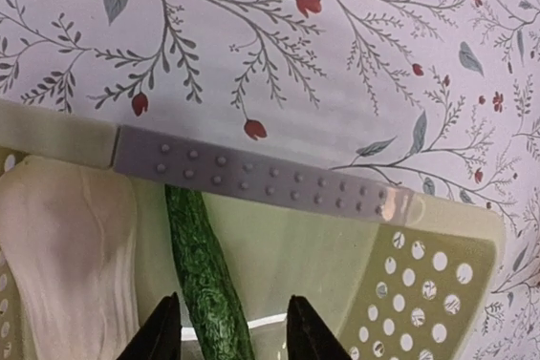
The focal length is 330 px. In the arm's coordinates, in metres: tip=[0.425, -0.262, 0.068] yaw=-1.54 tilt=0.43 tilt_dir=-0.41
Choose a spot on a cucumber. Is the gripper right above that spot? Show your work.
Cucumber: at (209, 292)
Where the gripper would land: (216, 258)
Error right in the picture ≈ -0.004 m
Error up in the picture ≈ -0.013 m
Picture right, in the arm's axes = (cos(yaw), sin(yaw)) = (cos(-1.54), sin(-1.54)) = (0.031, -1.000)
Picture up, in the arm's axes = (-sin(yaw), cos(yaw)) = (1.000, 0.031)
Move = error right × picture right + error up × picture up = -0.004 × (0.031, -1.000) + (-0.013) × (1.000, 0.031) = (-0.013, 0.004) m
Goal = tip + move = (0.425, -0.262) + (-0.013, 0.004) = (0.412, -0.258) m
Length of the move = √((-0.013)² + 0.004²) = 0.014 m
Lined up (within 0.02 m)? 0.014 < 0.02, so yes
